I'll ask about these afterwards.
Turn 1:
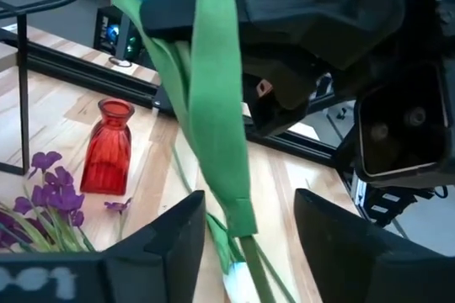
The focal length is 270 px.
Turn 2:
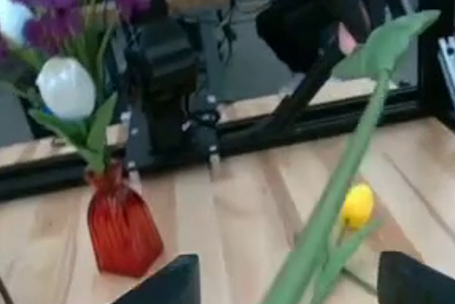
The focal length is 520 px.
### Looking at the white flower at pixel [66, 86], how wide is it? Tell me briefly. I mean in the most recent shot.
Close to 36 mm.

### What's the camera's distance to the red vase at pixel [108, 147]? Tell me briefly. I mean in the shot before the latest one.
About 305 mm from the camera.

